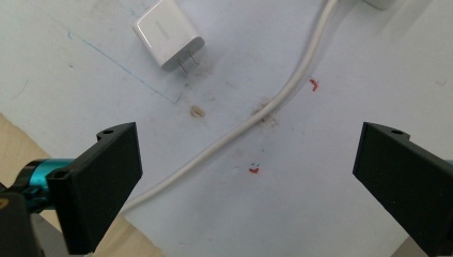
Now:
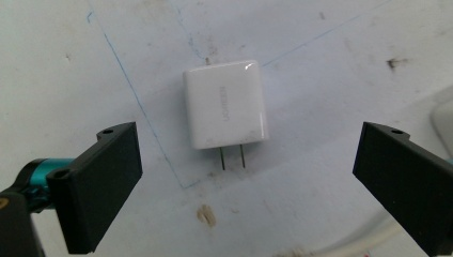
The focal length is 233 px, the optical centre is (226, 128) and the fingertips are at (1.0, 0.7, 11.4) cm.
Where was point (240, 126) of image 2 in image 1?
[178, 37]
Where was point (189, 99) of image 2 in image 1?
[144, 41]
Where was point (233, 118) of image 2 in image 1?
[171, 35]
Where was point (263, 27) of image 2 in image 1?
out of view
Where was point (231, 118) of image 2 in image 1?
[170, 35]
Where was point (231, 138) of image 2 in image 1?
[176, 47]
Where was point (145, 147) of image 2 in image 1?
[140, 92]
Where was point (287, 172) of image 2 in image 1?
[232, 56]
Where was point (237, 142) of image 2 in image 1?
[181, 47]
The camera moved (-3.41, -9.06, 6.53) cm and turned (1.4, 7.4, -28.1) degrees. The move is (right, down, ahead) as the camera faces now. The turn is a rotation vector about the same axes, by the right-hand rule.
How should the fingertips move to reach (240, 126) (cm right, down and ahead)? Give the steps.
Same point in image 1: (178, 37)
Lens distortion: small
Corrected for the turn = (178, 37) rotated by (-1.4, -7.4, 28.1) degrees = (196, 22)
Shift in y = 22 - 126 = -104 px
Pixels from centre = 22 - 128 = -106 px
Depth = (focal length * move down - pixels from centre * move ahead) / shift = (233 * (-9.06) - (-106) * 6.53) / (-104) = (-2110.98 - (-692.18)) / (-104) = -1418.8 / (-104) = 13.6 cm
Right of the camera = (x - centre x) * depth / focal length = (240 - 226) * 13.6 / 233 = 0.8 cm
Down from the camera = (y - centre y) * depth / focal length = (126 - 128) * 13.6 / 233 = -0.1 cm
Offset = (right, down, depth) - fingertips = (0.8, -0.1, 13.6) - (1.0, 0.7, 11.4) = (-0.2, -0.8, 2.2) cm
If I closed now, would that point be between the fingertips? no
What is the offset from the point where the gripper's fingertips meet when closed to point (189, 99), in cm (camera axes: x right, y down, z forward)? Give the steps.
Same point in image 1: (144, 41)
Lens distortion: small
Corrected for the turn = (144, 41) rotated by (-1.4, -7.4, 28.1) degrees = (163, 7)
Shift in y = 7 - 99 = -92 px
Pixels from centre = 7 - 128 = -121 px
Depth = (focal length * move down - pixels from centre * move ahead) / shift = (233 * (-9.06) - (-121) * 6.53) / (-92) = (-2110.98 - (-790.13)) / (-92) = -1320.85 / (-92) = 14.4 cm
Right of the camera = (x - centre x) * depth / focal length = (189 - 226) * 14.4 / 233 = -2.3 cm
Down from the camera = (y - centre y) * depth / focal length = (99 - 128) * 14.4 / 233 = -1.8 cm
Offset = (right, down, depth) - fingertips = (-2.3, -1.8, 14.4) - (1.0, 0.7, 11.4) = (-3.3, -2.5, 3.0) cm
If I closed now, would that point be between the fingertips? no
